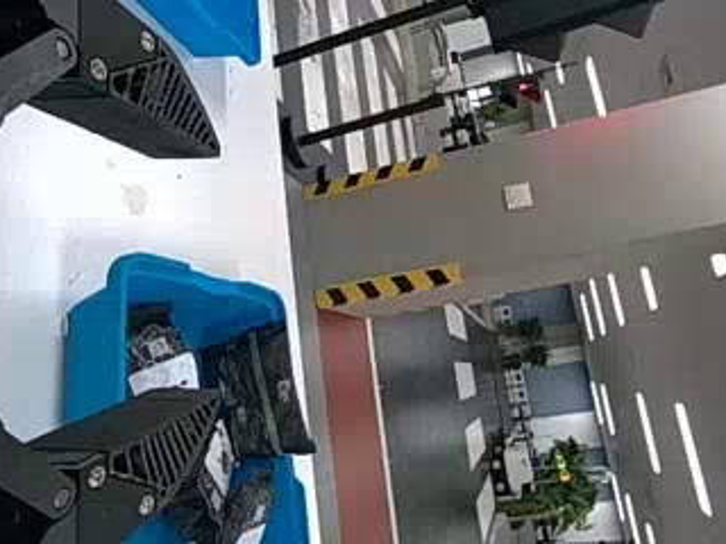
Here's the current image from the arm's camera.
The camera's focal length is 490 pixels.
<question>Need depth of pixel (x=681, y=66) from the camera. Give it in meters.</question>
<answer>3.73 m.</answer>
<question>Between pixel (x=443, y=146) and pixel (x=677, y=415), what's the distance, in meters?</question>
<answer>5.20 m.</answer>
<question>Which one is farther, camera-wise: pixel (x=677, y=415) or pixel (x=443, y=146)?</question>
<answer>Pixel (x=443, y=146).</answer>
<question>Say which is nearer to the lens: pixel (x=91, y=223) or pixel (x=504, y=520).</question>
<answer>Pixel (x=91, y=223).</answer>
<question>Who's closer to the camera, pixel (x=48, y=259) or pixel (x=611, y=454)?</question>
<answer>Pixel (x=48, y=259).</answer>
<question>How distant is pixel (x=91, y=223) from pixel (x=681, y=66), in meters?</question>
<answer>4.59 m.</answer>
